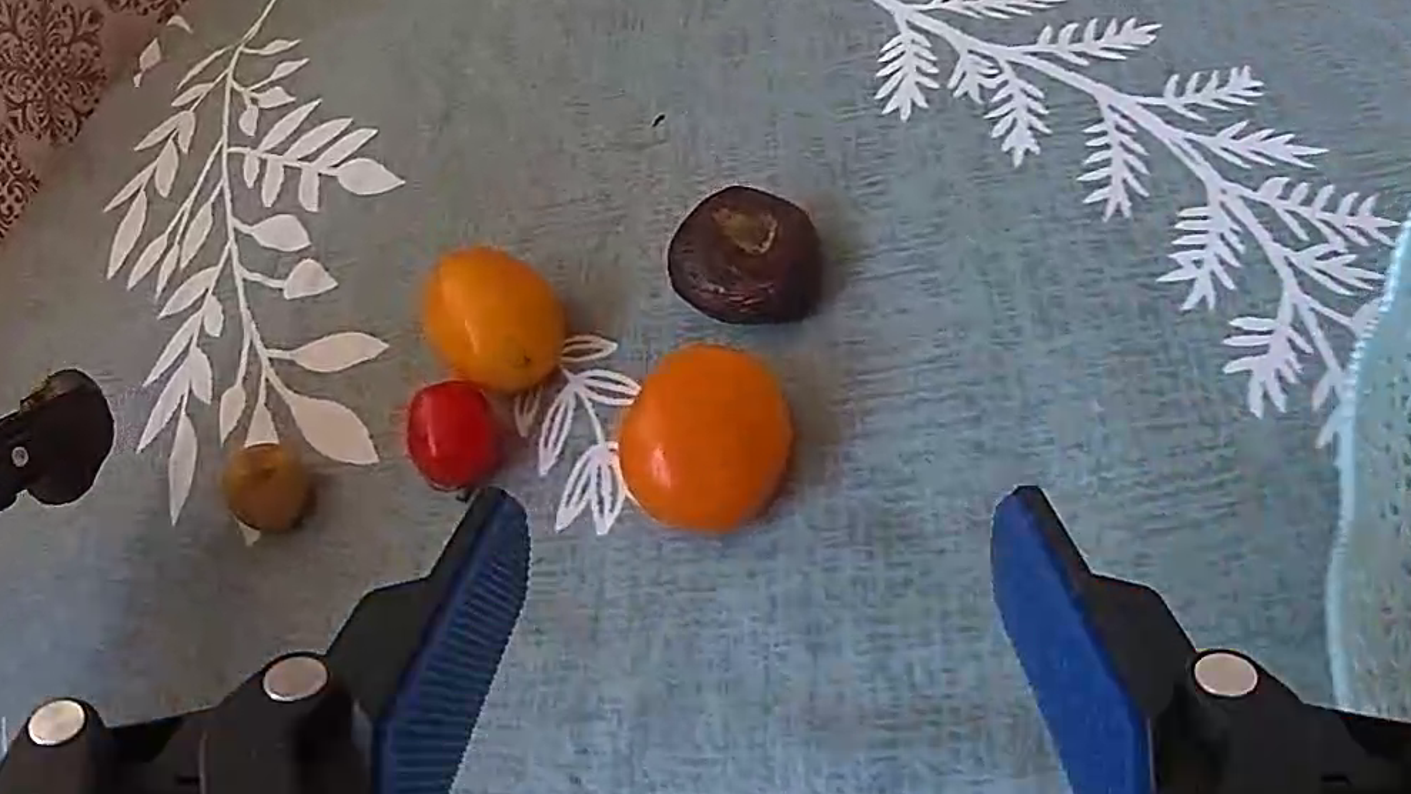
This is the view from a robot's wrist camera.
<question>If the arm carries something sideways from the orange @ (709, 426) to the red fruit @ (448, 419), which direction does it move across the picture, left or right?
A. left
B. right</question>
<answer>A</answer>
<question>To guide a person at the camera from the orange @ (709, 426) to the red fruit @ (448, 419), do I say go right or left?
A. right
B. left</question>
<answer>B</answer>
